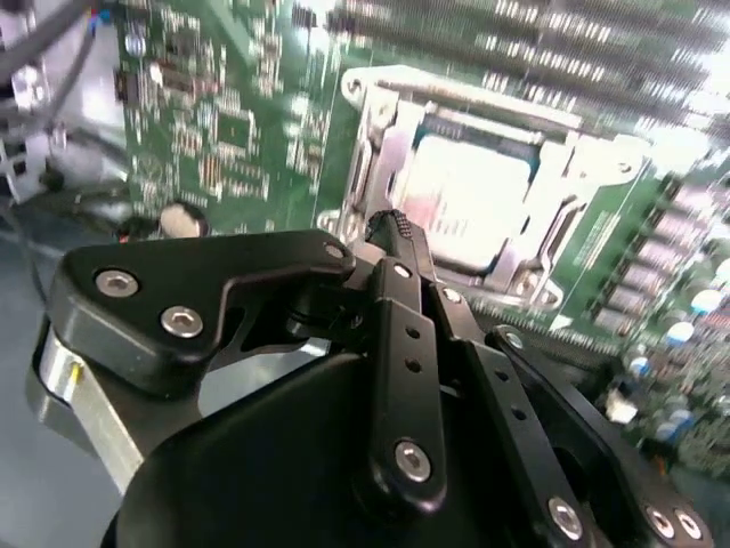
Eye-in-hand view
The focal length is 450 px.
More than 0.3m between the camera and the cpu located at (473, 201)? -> No.
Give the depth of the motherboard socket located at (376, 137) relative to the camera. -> Around 0.161m.
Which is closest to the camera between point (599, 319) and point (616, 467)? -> Point (616, 467) is nearer the lens.
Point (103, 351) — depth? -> Looks like 0.069m.
